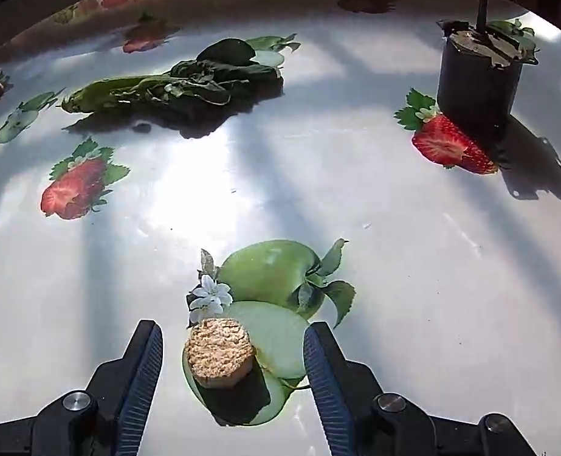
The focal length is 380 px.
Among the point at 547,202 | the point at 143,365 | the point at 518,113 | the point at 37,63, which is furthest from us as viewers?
the point at 37,63

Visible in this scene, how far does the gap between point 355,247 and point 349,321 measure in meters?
0.039

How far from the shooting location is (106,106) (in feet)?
0.931

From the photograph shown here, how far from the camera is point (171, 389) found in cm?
14.4

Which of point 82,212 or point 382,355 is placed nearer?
point 382,355

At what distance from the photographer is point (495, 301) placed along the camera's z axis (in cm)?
15.1

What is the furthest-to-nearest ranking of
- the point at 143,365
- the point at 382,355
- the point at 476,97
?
the point at 476,97
the point at 382,355
the point at 143,365

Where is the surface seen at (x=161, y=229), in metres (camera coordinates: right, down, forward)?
(-0.066, 0.001, 0.199)

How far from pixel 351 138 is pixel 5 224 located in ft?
0.831

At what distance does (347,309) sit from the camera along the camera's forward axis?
0.160 meters

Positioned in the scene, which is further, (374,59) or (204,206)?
(374,59)

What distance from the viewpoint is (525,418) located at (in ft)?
0.381

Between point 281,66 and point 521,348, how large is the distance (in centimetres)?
26.8

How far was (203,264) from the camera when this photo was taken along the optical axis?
0.597ft

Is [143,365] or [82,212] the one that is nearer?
[143,365]

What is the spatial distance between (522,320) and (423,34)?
11.46 inches

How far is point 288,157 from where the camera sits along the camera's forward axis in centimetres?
22.4

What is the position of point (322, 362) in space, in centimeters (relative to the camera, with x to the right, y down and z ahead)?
(1.2, 3.8, 10.0)

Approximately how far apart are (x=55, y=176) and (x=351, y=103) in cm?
22.8

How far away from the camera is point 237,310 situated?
165 mm

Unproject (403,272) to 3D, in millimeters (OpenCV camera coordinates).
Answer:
(58, 20, 168)

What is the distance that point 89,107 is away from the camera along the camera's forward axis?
0.910 feet

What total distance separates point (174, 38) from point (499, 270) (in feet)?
1.287
